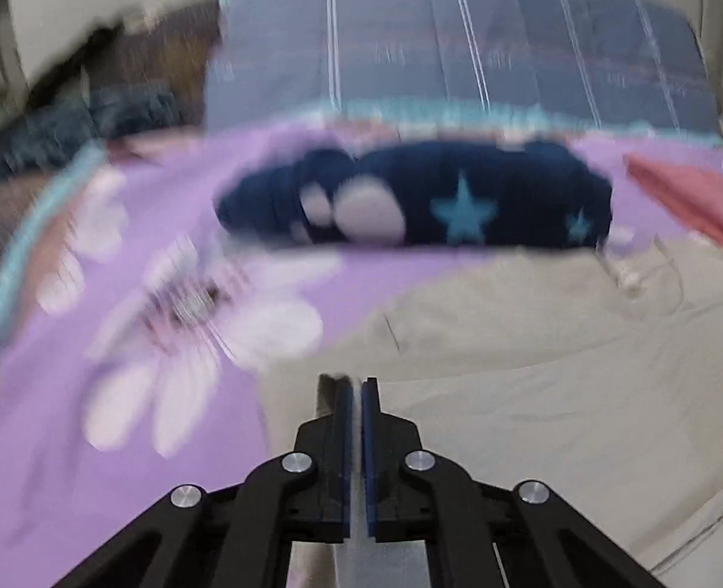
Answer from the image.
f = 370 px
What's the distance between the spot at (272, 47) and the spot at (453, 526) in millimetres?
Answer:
Around 865 mm, point to point.
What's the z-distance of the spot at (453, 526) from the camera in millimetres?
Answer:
Approximately 62 mm.
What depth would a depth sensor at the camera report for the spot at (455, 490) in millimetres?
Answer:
Estimated at 73 mm.
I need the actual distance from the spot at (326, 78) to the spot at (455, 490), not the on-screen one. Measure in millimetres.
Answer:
My estimate is 765 mm.
